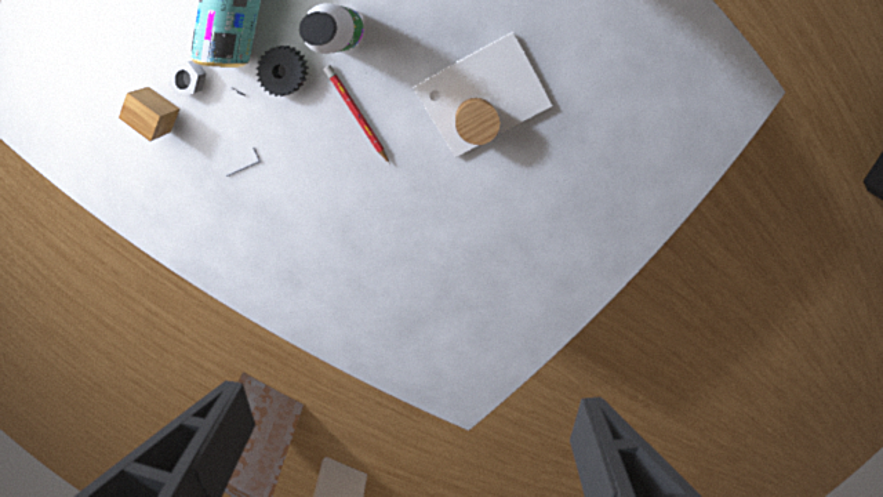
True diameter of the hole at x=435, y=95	1.2 cm
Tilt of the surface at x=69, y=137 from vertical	90 deg
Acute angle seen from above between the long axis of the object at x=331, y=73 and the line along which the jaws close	59 deg
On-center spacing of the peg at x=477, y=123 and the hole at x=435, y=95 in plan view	4.9 cm
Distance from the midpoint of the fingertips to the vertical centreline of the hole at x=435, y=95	3.9 cm
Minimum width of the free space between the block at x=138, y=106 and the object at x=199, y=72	2.1 cm
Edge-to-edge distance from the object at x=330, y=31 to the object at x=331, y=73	1.7 cm
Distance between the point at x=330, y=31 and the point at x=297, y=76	11.0 cm
